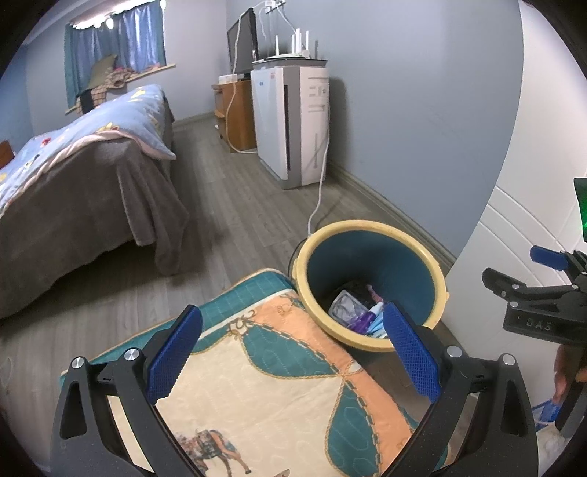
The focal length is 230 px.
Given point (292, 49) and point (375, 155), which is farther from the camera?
point (292, 49)

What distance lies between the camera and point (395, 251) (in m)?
0.428

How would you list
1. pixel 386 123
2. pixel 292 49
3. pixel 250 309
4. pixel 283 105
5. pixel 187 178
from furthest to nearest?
pixel 187 178
pixel 292 49
pixel 283 105
pixel 386 123
pixel 250 309

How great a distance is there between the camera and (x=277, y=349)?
28.5 cm

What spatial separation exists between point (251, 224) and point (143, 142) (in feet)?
1.641

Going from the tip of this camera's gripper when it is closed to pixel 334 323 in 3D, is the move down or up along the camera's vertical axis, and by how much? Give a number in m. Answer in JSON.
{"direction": "down", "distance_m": 0.070}

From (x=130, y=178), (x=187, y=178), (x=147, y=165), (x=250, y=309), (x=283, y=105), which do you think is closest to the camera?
(x=250, y=309)

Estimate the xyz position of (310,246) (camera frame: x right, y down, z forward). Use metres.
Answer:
(0.027, 0.007, 0.377)

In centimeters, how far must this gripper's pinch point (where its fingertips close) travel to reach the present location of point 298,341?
19.1

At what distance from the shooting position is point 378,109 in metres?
0.680

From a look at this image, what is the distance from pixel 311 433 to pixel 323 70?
106.3cm

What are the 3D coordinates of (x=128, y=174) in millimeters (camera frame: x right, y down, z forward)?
(-447, -183, 468)

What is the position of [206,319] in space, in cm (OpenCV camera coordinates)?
(-13.3, 11.6, 30.8)

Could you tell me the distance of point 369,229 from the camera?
0.430m

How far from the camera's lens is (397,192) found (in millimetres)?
766

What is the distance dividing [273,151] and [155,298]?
799 mm

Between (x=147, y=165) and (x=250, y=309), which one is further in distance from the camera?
(x=147, y=165)

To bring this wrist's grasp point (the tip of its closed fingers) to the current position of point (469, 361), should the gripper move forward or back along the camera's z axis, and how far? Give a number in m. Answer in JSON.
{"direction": "back", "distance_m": 0.076}

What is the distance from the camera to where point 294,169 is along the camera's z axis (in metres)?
0.980

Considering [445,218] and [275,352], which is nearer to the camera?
[275,352]

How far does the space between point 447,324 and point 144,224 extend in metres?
0.911

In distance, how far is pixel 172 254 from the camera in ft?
2.260

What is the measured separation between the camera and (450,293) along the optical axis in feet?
1.569

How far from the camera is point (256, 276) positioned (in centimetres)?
37.7

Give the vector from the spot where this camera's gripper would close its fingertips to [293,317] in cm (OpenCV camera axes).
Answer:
(-0.2, 7.6, 18.9)

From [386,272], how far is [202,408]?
436 millimetres

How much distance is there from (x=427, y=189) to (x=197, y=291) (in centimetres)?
79.5
